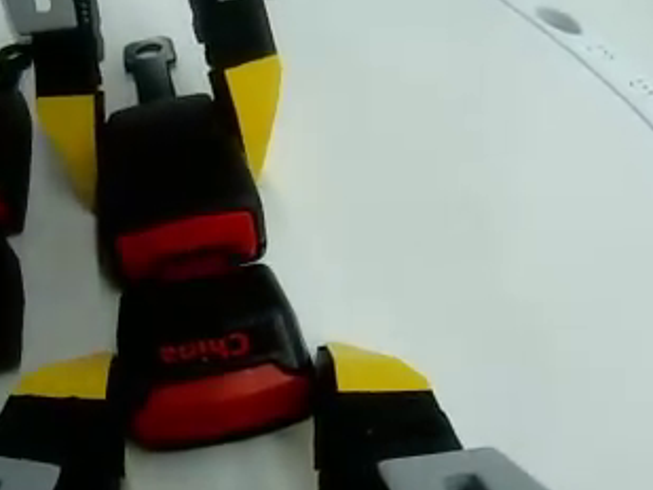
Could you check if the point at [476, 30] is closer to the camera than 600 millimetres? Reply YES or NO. YES
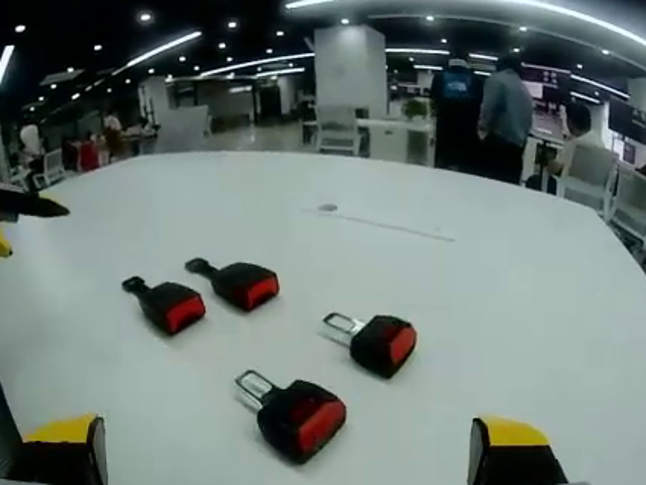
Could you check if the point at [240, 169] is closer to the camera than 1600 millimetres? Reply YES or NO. YES
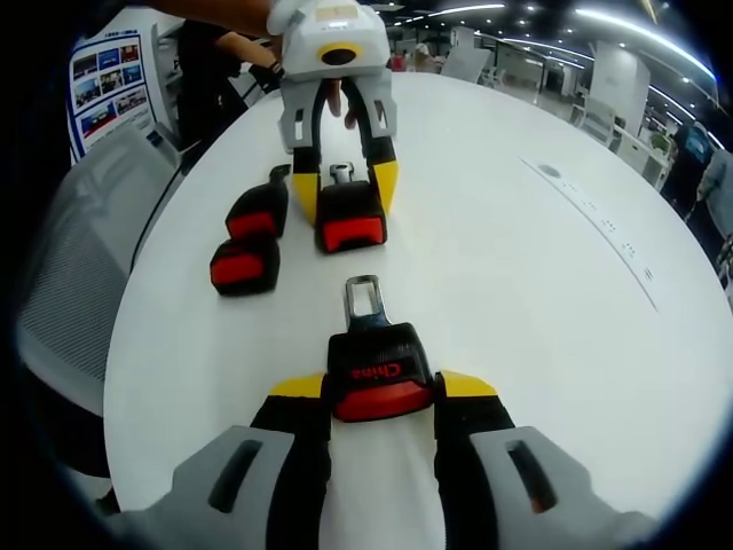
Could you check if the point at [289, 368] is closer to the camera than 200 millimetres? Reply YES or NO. YES
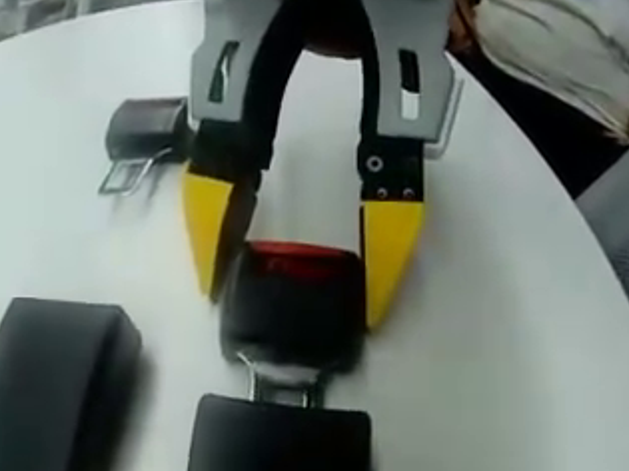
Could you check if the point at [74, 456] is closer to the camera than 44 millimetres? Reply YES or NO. NO
